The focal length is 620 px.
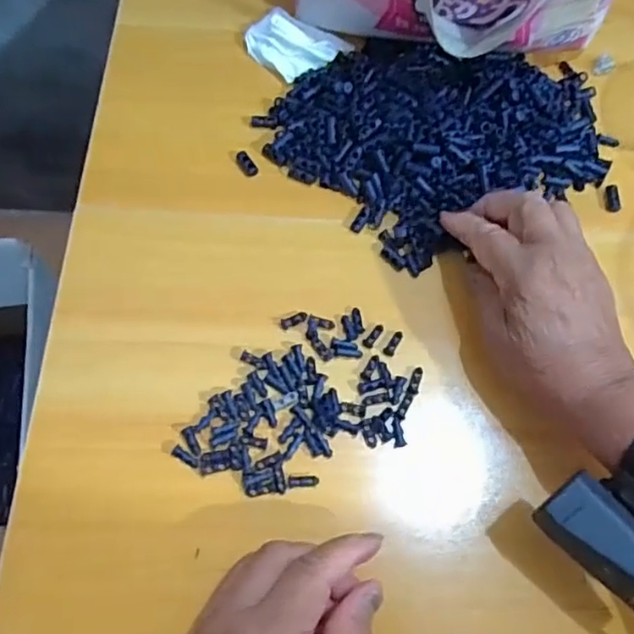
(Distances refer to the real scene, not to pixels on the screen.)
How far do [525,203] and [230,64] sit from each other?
24.8 cm

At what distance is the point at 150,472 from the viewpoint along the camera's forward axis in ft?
1.155

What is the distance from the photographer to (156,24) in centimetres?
48.3

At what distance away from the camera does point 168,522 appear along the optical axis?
34.4cm

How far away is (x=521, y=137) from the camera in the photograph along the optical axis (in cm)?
43.5

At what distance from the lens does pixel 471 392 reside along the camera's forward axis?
37.2cm

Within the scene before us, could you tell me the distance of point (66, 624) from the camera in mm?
323

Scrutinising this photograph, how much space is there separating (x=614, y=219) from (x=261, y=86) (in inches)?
10.56

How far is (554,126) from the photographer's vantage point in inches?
17.23

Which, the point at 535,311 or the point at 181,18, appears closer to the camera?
the point at 535,311

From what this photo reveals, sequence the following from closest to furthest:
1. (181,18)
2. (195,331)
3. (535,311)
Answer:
(535,311) < (195,331) < (181,18)

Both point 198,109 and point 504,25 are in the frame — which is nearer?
point 504,25

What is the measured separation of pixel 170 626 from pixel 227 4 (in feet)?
1.445

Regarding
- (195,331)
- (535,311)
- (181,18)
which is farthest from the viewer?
(181,18)

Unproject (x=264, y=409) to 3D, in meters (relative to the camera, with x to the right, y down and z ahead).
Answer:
(-0.031, 0.054, 0.368)

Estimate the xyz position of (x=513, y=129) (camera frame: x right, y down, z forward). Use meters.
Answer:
(0.139, -0.133, 0.437)

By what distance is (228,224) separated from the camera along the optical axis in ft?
1.366

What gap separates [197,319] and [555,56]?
1.125 feet

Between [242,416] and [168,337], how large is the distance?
2.68 inches

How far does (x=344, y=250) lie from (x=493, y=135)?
0.135 meters

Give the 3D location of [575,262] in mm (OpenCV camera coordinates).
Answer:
(142, -30, 342)

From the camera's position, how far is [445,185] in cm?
41.5
